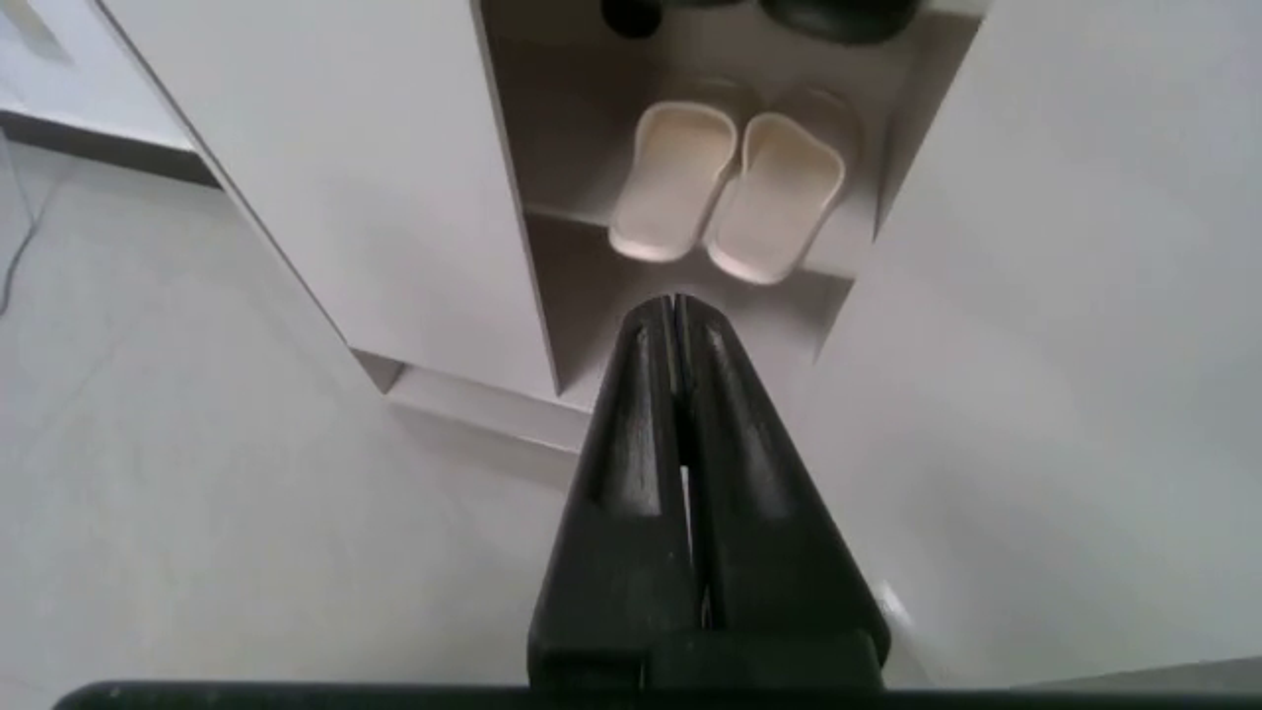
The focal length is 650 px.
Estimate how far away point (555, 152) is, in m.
0.60
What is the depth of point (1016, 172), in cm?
30.9
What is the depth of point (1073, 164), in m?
0.28
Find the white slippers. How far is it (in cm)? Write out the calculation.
Pixel: (773, 194)
Opposite edges: (635, 156), (840, 197)
Apparent size = √((840 − 635)² + (197 − 156)²) = 209 px
True size ≈ 18.1 cm
Distance = focal length × true size ÷ apparent size = 650 × 18.1 ÷ 209 = 56.3 cm
